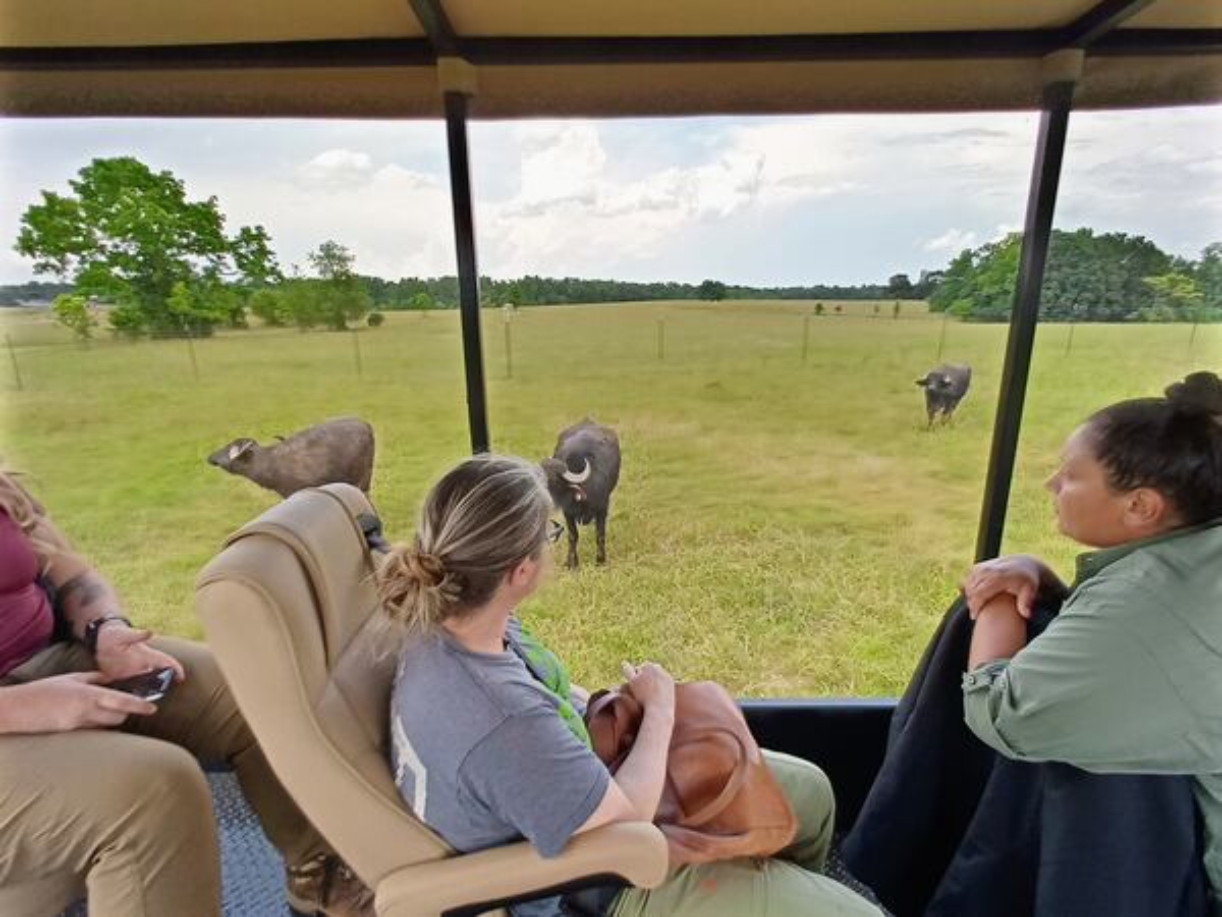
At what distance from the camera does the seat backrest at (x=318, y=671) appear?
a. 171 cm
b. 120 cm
b. 120 cm
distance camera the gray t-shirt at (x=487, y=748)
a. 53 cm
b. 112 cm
b. 112 cm
